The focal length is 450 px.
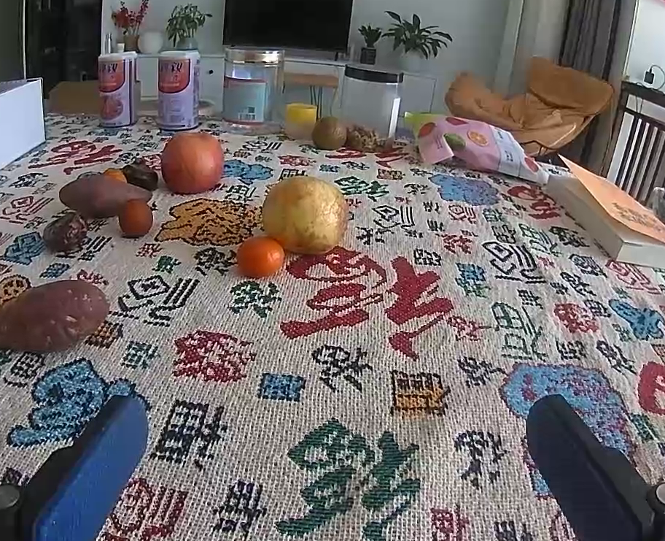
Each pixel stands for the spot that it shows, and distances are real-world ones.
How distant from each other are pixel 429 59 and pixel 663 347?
290.5 centimetres

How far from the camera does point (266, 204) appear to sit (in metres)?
0.33

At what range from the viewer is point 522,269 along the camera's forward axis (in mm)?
373

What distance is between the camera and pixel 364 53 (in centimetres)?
277.6

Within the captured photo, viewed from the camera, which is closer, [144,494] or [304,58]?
[144,494]

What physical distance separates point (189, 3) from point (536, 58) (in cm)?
234.1

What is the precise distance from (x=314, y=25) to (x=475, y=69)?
113.8 centimetres

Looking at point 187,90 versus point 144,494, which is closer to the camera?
point 144,494

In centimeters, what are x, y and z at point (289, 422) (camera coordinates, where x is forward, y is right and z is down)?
(21.5, -2.1, 7.6)

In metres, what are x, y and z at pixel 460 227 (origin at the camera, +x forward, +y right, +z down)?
(0.435, 0.128, -0.043)

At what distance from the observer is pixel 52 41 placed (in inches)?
105.91

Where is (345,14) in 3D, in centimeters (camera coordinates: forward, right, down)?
(264.5, 8.4, -169.6)

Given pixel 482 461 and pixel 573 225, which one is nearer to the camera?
pixel 482 461

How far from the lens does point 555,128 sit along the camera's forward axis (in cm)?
171.9

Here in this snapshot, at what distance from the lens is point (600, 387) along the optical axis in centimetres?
24.9

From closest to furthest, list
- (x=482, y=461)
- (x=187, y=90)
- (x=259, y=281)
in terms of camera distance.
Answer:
1. (x=482, y=461)
2. (x=259, y=281)
3. (x=187, y=90)

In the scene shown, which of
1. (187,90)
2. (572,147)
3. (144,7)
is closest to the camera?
(187,90)

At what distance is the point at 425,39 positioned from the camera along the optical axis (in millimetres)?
2650

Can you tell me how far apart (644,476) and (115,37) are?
362.5cm

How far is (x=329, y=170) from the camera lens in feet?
1.76

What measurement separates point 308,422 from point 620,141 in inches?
98.78

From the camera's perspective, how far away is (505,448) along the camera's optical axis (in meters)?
0.21

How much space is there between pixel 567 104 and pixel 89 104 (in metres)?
2.96
